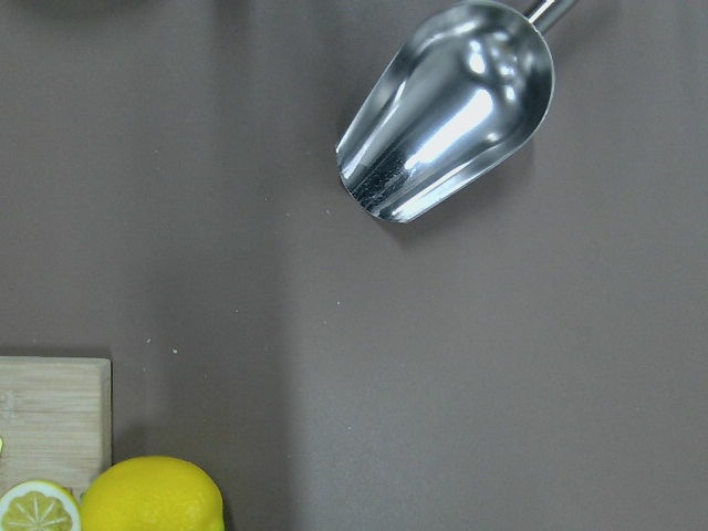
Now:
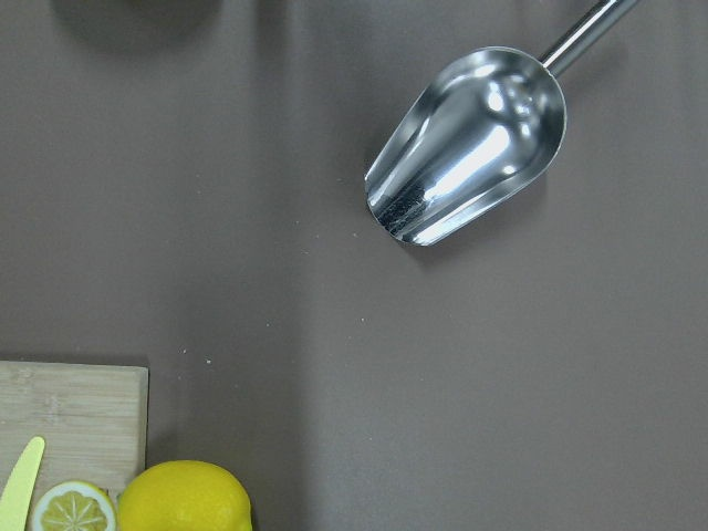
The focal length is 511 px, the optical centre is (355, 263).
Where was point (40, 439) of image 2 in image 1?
out of view
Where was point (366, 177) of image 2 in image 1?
[338, 148]
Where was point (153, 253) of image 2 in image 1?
[111, 236]
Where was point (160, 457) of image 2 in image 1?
[127, 453]
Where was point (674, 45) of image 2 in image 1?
out of view
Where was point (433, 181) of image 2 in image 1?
[411, 152]
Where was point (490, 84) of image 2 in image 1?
[471, 43]
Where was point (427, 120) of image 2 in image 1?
[403, 83]
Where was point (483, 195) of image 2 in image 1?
[467, 165]
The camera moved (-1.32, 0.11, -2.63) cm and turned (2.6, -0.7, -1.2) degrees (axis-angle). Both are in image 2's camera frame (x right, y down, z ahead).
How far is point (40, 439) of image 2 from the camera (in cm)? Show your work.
Match in image 1: out of view, so can't triangulate
Estimated depth ≈ 36.4 cm
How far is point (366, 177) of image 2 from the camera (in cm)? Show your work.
Match in image 1: (338, 148)
Lens distortion: small
Corrected for the turn = (338, 148) rotated by (-2.6, 0.7, 1.2) degrees = (347, 172)
Disparity in x = 347 - 366 = -19 px
Pixels from centre = 347 - 355 = -8 px
Depth = (focal length * move right - pixels from centre * move ahead) / disparity = (511 * (-1.32) - (-8) * (-2.63)) / (-19) = (-674.52 - 21.04) / (-19) = -695.56 / (-19) = 36.6 cm
